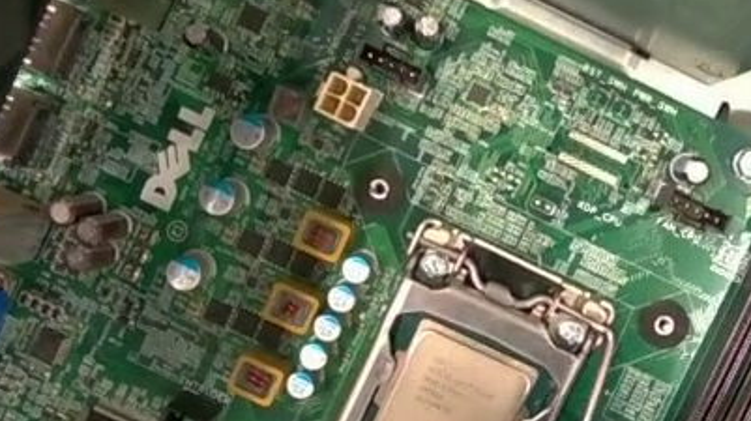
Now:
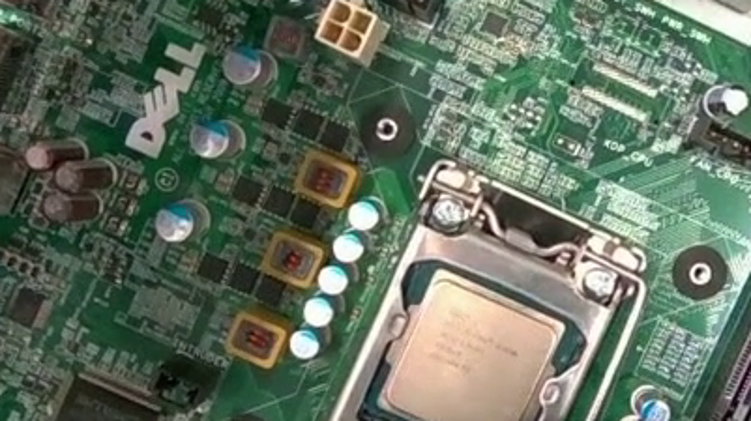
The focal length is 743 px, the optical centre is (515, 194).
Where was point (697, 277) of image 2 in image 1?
[661, 329]
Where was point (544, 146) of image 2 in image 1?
[522, 207]
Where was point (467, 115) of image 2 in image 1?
[453, 177]
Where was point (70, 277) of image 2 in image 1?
[87, 319]
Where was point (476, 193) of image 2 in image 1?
[460, 249]
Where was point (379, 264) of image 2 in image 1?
[369, 312]
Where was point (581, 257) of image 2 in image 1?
[554, 309]
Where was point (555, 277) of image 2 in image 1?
[530, 328]
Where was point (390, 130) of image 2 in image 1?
[382, 189]
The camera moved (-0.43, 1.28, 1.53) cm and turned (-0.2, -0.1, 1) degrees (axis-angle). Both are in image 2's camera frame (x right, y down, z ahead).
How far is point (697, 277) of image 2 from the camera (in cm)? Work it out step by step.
Same point in image 1: (661, 329)
Lens distortion: small
Corrected for the turn = (661, 329) rotated by (0.2, 0.1, -1) degrees = (665, 324)
Parallax in y = 324 - 277 = 47 px
Pixels from centre = 324 - 194 = 130 px
Depth = (focal length × move down - pixels from centre × move ahead) / parallax = (743 × 1.28 - 130 × 1.53) / 47 = (951.04 - 198.9) / 47 = 752.14 / 47 = 16.0 cm
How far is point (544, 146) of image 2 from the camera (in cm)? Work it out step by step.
Same point in image 1: (522, 207)
Lens distortion: small
Corrected for the turn = (522, 207) rotated by (0.2, 0.1, -1) degrees = (523, 204)
Parallax in y = 204 - 146 = 58 px
Pixels from centre = 204 - 194 = 10 px
Depth = (focal length × move down - pixels from centre × move ahead) / parallax = (743 × 1.28 - 10 × 1.53) / 58 = (951.04 - 15.3) / 58 = 935.74 / 58 = 16.1 cm
